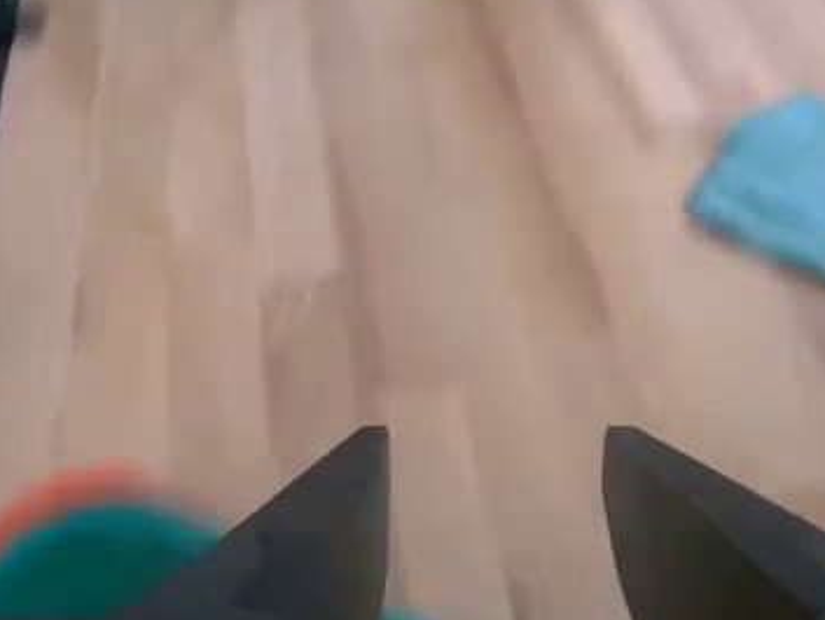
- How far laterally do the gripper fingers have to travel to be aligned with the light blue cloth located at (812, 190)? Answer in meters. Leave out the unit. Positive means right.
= 0.229
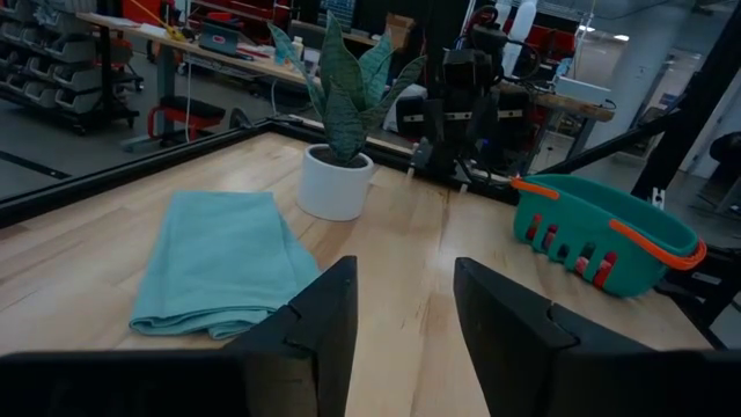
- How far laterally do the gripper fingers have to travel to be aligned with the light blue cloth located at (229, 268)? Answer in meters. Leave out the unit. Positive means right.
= -0.142
